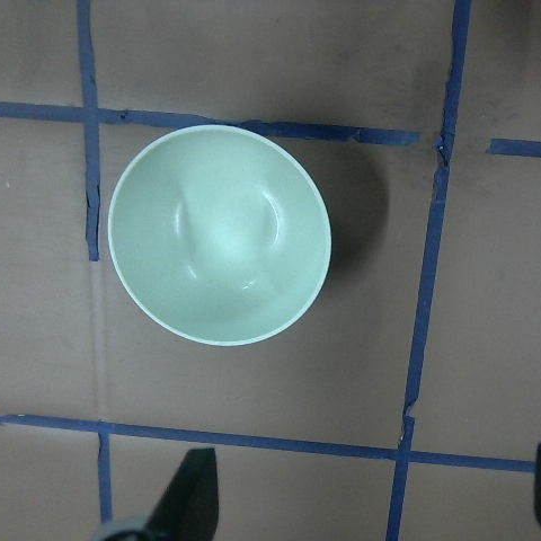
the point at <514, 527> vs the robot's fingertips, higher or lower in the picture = Lower
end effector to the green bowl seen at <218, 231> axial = 20.5 centimeters
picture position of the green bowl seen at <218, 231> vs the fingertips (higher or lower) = Higher
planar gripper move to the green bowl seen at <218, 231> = Left by 9.2 centimeters / up by 6.2 centimeters
